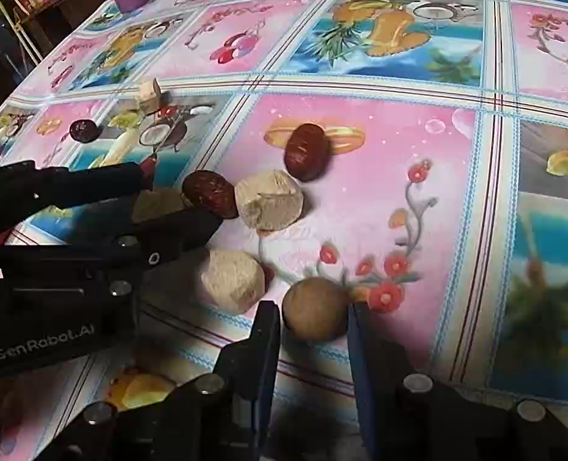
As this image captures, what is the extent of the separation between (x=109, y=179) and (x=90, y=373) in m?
0.10

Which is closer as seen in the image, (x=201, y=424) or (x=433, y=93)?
(x=201, y=424)

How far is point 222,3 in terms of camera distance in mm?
339

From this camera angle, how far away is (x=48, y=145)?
28.9cm

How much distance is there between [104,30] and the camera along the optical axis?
45.0cm

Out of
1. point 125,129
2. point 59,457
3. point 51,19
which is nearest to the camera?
point 59,457

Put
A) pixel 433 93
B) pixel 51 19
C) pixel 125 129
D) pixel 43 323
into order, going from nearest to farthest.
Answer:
pixel 43 323
pixel 433 93
pixel 125 129
pixel 51 19

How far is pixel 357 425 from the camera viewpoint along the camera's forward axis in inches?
4.29

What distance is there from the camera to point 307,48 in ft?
0.77

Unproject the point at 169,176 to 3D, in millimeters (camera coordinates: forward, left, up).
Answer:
(204, 65, 30)

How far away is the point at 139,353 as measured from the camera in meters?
0.15

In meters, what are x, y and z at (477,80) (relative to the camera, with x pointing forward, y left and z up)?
(0.175, -0.105, 0.082)

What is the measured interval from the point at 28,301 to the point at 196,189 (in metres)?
0.09

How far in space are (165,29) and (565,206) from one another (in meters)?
0.39

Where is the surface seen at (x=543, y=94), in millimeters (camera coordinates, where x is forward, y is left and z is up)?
(156, -137, 72)

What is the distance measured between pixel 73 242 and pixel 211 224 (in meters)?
0.10

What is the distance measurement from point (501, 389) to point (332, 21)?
0.854 feet

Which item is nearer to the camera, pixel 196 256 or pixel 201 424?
pixel 201 424

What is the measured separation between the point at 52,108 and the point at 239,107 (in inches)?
10.33

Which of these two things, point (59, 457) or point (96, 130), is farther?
point (96, 130)

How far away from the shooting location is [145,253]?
0.14 metres

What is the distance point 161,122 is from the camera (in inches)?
9.35

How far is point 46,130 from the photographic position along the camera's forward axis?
31.1 cm
